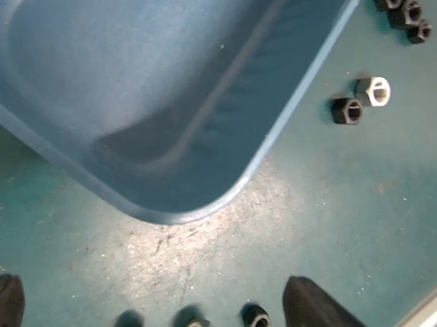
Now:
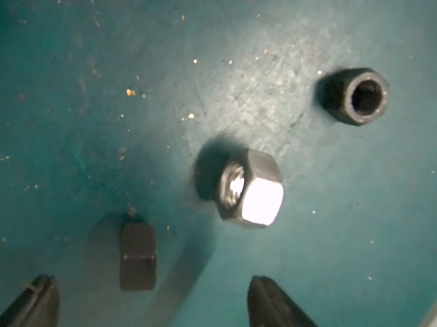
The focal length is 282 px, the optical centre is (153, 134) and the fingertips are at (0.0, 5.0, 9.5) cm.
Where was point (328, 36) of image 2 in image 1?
[264, 275]
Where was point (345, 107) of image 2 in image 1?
[252, 325]
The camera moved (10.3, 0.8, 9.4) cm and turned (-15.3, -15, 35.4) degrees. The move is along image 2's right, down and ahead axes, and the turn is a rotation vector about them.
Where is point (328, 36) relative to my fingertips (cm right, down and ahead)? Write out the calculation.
Match in image 1: (264, 275)
Lens distortion: small, but non-square pixels can throw off triangulation
Depth by eye: about 10.5 cm
Right of the camera: about 6.5 cm
Down from the camera: about -3.4 cm
Offset = (right, down, depth) - fingertips = (6.5, -3.4, 10.5) - (0.0, 5.0, 9.5) = (6.5, -8.4, 1.0) cm
Between the fingers? no
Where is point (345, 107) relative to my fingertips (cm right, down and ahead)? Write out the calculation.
Match in image 1: (252, 325)
Lens distortion: small, but non-square pixels can throw off triangulation
Depth by eye: about 10.1 cm
Right of the camera = (x - centre x) * depth / focal length = (345 - 153) * 10.1 / 282 = 6.9 cm
Down from the camera = (y - centre y) * depth / focal length = (107 - 134) * 10.1 / 282 = -1.0 cm
Offset = (right, down, depth) - fingertips = (6.9, -1.0, 10.1) - (0.0, 5.0, 9.5) = (6.9, -6.0, 0.6) cm
Between the fingers? no
